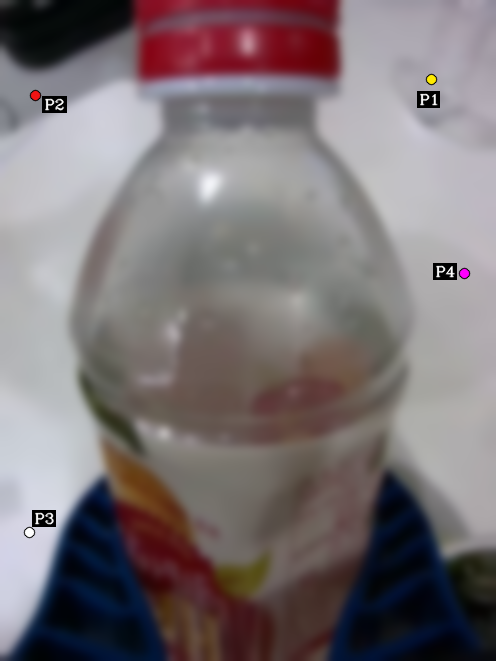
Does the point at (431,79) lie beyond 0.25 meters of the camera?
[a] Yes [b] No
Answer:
a
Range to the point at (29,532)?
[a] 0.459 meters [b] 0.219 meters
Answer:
a
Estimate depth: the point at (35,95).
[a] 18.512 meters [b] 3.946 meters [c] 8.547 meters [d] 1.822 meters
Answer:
d
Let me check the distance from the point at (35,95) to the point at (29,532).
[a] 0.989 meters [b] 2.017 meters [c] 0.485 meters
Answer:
b
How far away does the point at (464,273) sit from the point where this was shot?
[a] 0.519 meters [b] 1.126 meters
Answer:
a
